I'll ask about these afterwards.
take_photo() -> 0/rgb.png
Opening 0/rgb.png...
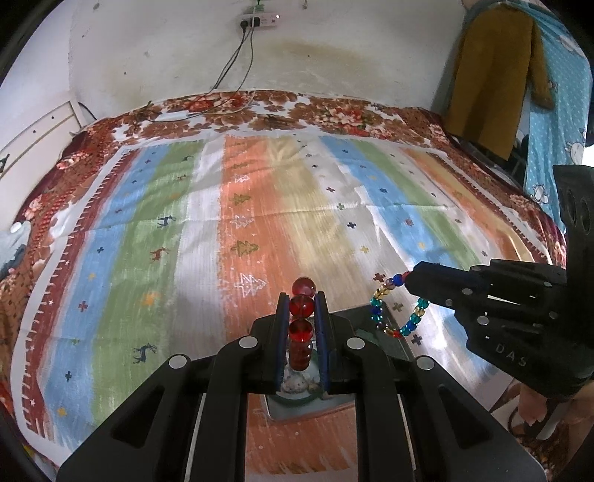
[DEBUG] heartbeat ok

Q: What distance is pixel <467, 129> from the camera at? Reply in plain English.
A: 874 millimetres from the camera.
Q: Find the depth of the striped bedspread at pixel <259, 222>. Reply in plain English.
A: Around 390 millimetres.
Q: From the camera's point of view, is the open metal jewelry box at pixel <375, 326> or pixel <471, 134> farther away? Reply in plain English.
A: Pixel <471, 134> sits farther back.
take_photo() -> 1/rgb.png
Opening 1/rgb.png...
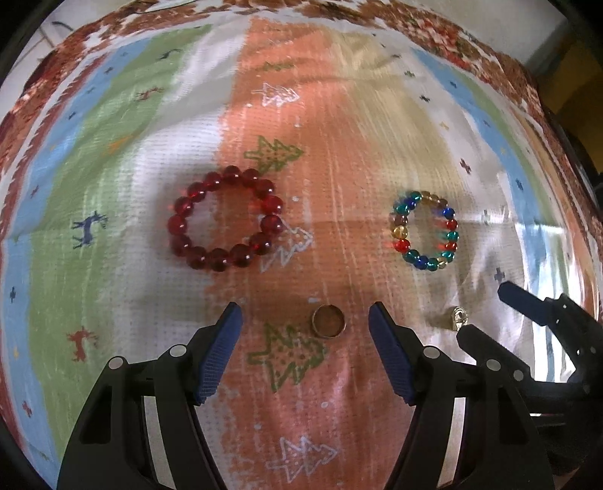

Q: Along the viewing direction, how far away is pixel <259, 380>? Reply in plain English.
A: About 108 millimetres from the camera.
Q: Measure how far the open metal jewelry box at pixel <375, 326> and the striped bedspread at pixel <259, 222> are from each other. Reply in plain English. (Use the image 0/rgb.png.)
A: Approximately 256 millimetres.
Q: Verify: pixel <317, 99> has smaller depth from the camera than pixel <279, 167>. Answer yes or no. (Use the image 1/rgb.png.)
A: no
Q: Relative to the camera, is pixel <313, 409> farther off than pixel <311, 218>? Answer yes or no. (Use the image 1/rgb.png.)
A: no
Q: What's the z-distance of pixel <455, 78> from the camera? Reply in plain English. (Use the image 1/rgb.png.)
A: Somewhere near 299 millimetres.
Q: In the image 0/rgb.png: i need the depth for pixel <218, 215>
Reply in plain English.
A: Maybe 387 millimetres.
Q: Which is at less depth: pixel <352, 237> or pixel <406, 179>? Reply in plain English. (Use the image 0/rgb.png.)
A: The nearer one is pixel <352, 237>.
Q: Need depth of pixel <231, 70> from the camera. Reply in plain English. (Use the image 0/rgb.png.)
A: Pixel <231, 70> sits about 766 millimetres away.
